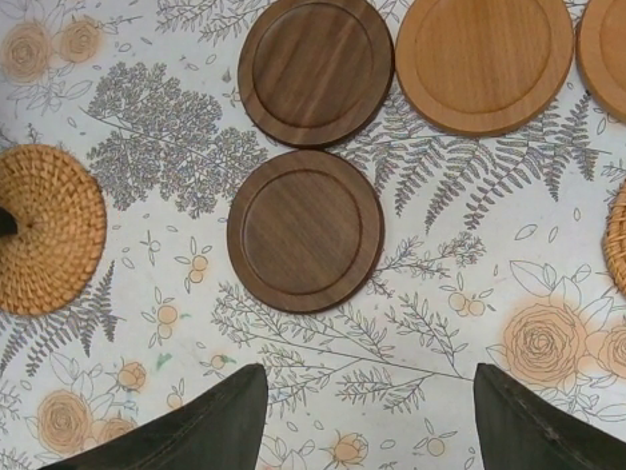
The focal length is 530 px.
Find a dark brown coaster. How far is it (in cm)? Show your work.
Pixel: (307, 227)
Edge pixels: (259, 299), (350, 164)
Size in pixels = √((350 − 259)² + (299 − 164)²) = 163 px
Physical size ≈ 8.9 cm
Distance from the camera = focal length × physical size ÷ size in pixels = 530 × 8.9 ÷ 163 = 28.9 cm
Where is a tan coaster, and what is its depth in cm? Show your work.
Pixel: (485, 50)
Edge pixels: (397, 59), (570, 59)
Size in pixels = 570 − 397 = 173 px
Physical size ≈ 8.8 cm
Distance from the camera = focal length × physical size ÷ size in pixels = 530 × 8.8 ÷ 173 = 27.0 cm
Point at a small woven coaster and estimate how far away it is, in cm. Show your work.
Pixel: (31, 271)
Edge pixels: (23, 314), (49, 147)
Size in pixels = √((49 − 23)² + (314 − 147)²) = 169 px
Physical size ≈ 10.7 cm
Distance from the camera = focal length × physical size ÷ size in pixels = 530 × 10.7 ÷ 169 = 33.6 cm
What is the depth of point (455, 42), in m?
0.271
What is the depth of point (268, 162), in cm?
29.1
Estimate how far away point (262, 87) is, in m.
0.293
